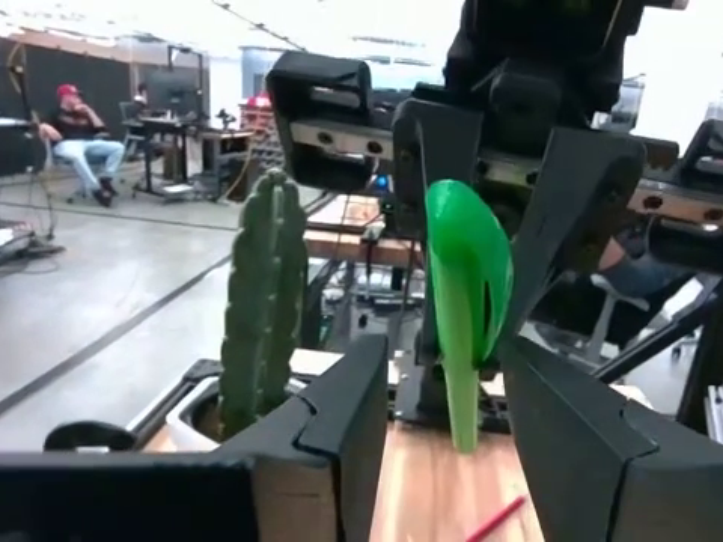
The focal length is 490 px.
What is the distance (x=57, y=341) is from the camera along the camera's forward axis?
284.4 cm

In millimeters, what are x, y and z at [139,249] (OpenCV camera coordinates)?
(-1977, -195, 4587)

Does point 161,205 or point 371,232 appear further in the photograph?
point 161,205

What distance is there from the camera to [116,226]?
17.400ft

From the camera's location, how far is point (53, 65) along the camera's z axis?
15.787ft

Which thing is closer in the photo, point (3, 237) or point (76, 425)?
point (76, 425)

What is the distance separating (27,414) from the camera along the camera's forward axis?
216.3 cm

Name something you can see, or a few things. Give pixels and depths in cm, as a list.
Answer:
- white pot [189,432]: 44.2 cm
- green pen [469,286]: 9.6 cm

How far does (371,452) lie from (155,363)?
280.5 centimetres

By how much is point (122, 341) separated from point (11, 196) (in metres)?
3.11

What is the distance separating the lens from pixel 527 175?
0.17m

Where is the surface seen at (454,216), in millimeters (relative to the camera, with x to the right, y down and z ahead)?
(17, -10, 90)

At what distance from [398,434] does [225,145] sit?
19.091 ft

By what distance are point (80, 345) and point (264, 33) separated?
390.1 cm

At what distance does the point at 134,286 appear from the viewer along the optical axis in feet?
12.11

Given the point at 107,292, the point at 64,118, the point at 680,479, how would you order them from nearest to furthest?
the point at 680,479 → the point at 107,292 → the point at 64,118

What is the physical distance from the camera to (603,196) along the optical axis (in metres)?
0.15

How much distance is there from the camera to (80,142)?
5.13m
